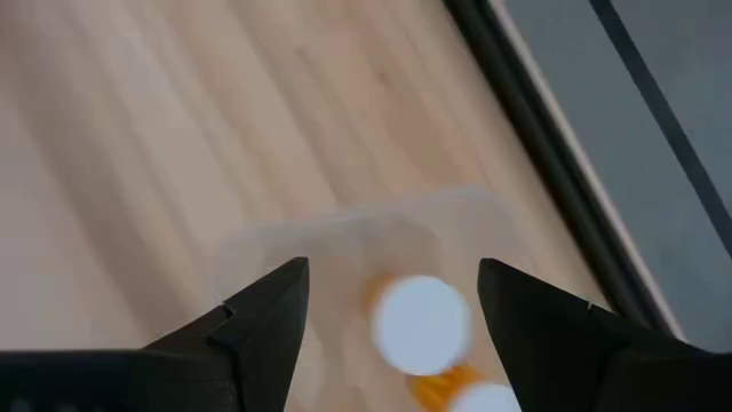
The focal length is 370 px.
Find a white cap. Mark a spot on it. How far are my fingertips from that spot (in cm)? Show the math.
Where the fingertips would meet: pixel (400, 272), depth ≈ 10.9 cm
White cap: pixel (420, 319), depth ≈ 17.4 cm
Ahead = object depth - fingertip depth = 17.4 - 10.9 = 6.5 cm
Right of the fingertips ≈ 1.6 cm
Down from the fingertips ≈ 3.3 cm
Distance = sqrt(ahead^2 + right^2 + down^2) = sqrt(6.5^2 + 1.6^2 + 3.3^2) = 7.5 cm
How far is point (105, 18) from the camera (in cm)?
23.4
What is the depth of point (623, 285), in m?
0.248
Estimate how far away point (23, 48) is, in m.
0.227
